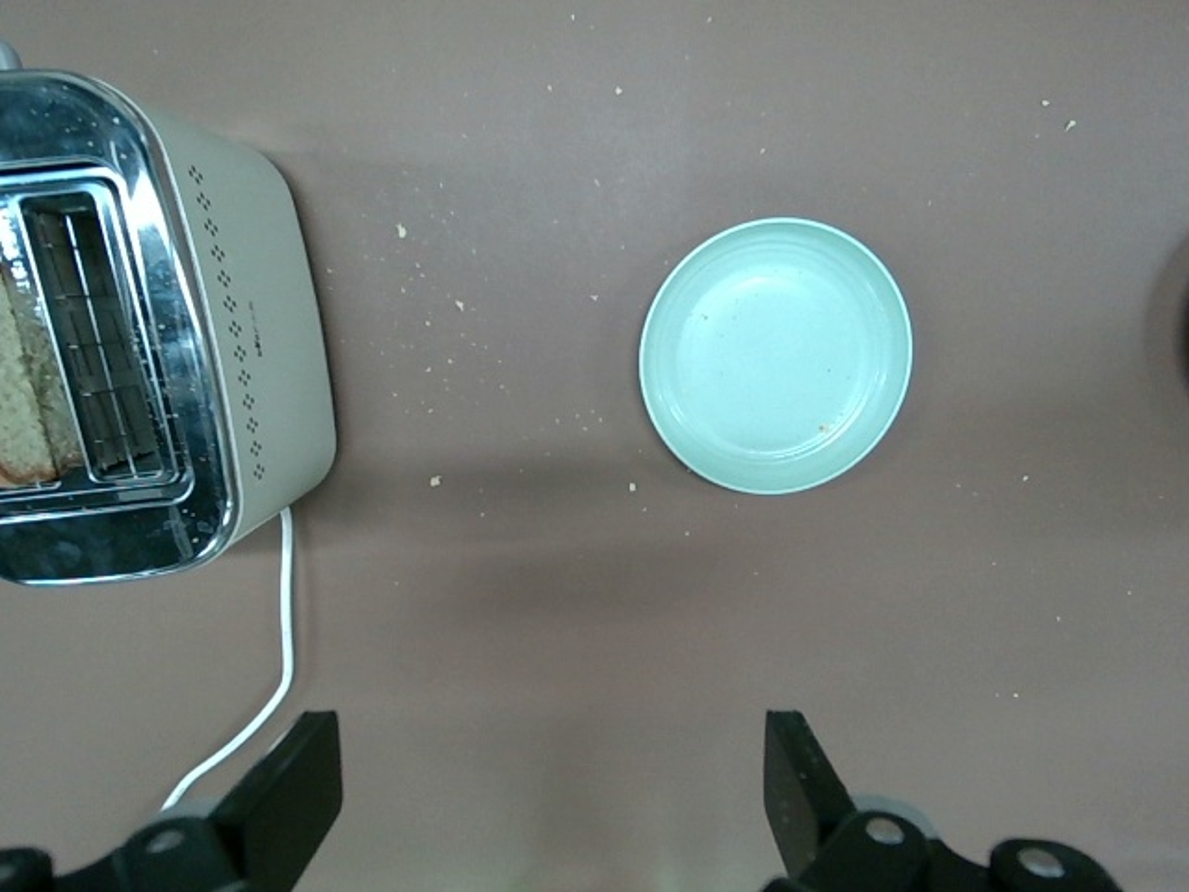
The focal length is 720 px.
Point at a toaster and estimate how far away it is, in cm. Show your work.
Pixel: (168, 417)
Opposite edges: (167, 116), (167, 571)
Apparent size = 571 - 116 = 455 px
Real size: about 23.1 cm
Depth = focal length * real size / apparent size = 720 * 23.1 / 455 = 36.6 cm
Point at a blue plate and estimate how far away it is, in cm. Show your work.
Pixel: (777, 333)
Opposite edges: (775, 220), (775, 493)
Apparent size = 493 - 220 = 273 px
Real size: about 19.8 cm
Depth = focal length * real size / apparent size = 720 * 19.8 / 273 = 52.2 cm
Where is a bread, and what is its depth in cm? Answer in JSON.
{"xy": [39, 441], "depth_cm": 34.8}
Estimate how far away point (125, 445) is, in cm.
36.7
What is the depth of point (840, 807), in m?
0.114
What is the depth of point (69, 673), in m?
0.579
